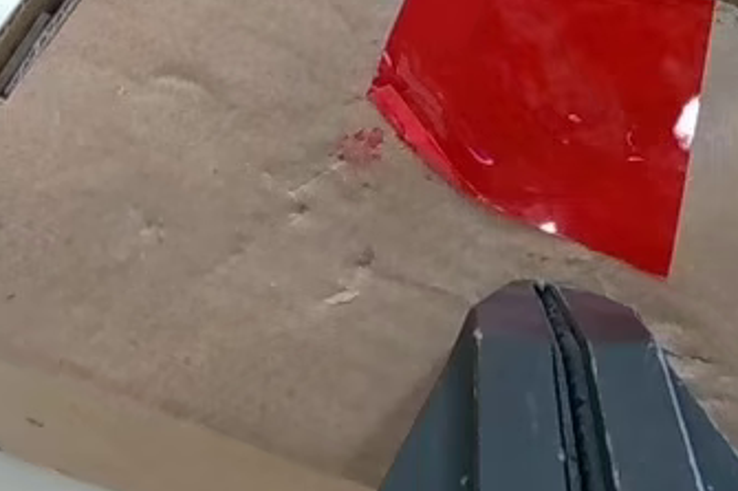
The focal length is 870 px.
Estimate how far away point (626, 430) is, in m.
0.069
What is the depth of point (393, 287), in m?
0.102
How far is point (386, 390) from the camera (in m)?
0.097
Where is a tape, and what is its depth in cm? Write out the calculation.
Position in the image: (547, 89)
Opposite edges: (398, 18), (690, 141)
Size in the image = sqrt((690 - 398)^2 + (141 - 18)^2) = 317 px
Physical size ≈ 4.4 cm
Distance = focal length * physical size / size in the image = 870 * 4.4 / 317 = 12.1 cm
